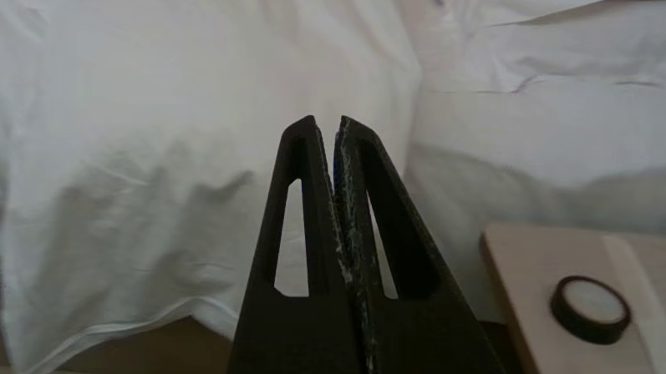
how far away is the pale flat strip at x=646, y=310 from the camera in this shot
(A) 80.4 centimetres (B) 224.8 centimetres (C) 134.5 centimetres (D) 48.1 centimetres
D

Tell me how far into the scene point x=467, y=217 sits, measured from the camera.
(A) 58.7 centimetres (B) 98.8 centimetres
A

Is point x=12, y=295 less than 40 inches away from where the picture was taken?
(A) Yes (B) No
A

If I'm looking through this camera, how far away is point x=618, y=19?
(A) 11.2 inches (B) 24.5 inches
B

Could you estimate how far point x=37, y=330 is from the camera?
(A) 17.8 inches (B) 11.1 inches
A

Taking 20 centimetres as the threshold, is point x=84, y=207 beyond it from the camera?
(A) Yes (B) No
A

